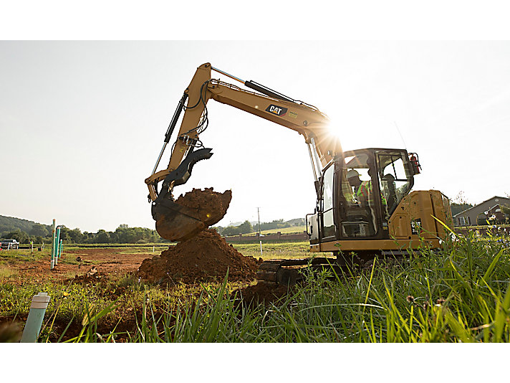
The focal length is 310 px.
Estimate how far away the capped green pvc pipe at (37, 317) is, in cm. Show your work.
Edge pixels: (43, 292), (27, 342)
Actual span ≈ 25.0 cm
Apparent span = √((43 − 27)² + (342 − 292)²) = 52 px
Distance = focal length × actual span / apparent span = 310 × 25.0 / 52 = 149.0 cm
